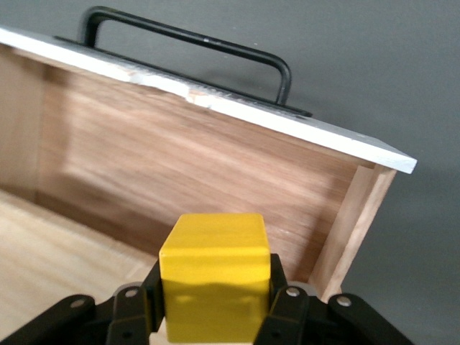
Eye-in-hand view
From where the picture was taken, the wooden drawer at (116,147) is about 262 mm away.
